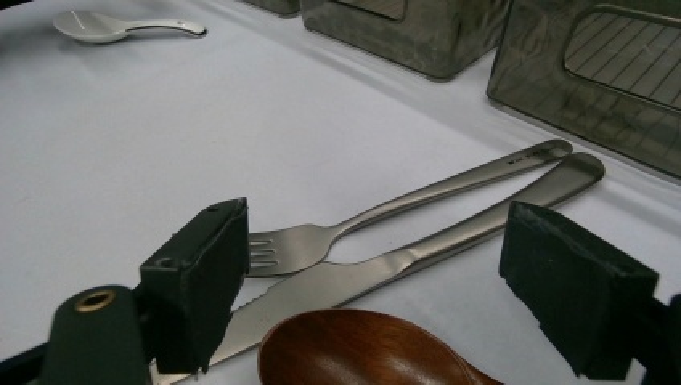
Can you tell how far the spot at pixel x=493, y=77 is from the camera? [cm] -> 19.6 centimetres
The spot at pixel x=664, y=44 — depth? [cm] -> 23.0 centimetres
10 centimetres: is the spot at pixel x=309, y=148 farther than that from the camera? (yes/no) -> yes
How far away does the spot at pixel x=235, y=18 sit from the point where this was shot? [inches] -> 13.3 inches
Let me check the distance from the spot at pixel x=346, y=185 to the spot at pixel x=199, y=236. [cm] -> 10.8 centimetres
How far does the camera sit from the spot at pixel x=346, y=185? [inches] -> 6.9 inches
